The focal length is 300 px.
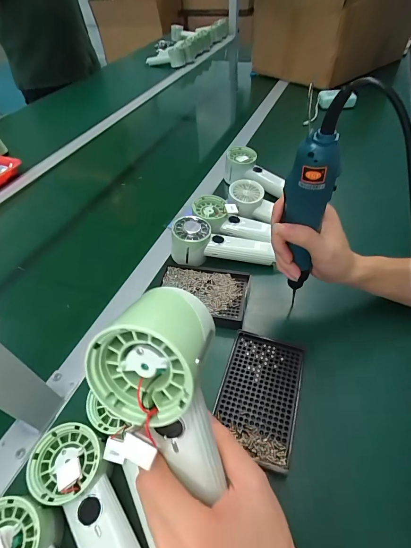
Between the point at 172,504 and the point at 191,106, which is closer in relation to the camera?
the point at 172,504

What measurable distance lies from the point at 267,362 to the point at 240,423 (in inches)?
3.20

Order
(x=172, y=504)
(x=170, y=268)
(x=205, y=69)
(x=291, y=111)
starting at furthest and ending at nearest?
(x=205, y=69) > (x=291, y=111) > (x=170, y=268) > (x=172, y=504)

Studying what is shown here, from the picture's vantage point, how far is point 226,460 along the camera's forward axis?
217mm

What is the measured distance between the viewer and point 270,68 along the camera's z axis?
1027 millimetres

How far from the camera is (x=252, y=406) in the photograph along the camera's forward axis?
0.343 m

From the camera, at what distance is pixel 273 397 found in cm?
34.9

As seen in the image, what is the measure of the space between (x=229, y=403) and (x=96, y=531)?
6.59 inches

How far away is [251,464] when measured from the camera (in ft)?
0.721

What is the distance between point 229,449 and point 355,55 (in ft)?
3.820

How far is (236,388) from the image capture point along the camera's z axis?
35.9cm

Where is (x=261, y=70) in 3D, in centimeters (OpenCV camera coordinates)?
(19.2, -70.4, 103.5)

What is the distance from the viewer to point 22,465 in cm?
33.1

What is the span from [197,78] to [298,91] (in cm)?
52.2

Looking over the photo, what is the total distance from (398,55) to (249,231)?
1.042m

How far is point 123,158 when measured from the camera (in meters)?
1.343

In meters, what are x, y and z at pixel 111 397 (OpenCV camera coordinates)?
(-0.056, 0.074, 0.179)

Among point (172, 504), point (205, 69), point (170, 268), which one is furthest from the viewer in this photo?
point (205, 69)

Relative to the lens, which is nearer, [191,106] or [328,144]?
[328,144]

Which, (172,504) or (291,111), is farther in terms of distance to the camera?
(291,111)

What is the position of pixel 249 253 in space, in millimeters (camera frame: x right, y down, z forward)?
(71, -34, 488)

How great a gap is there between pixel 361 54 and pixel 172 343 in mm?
1183

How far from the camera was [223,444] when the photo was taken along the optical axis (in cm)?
22.2
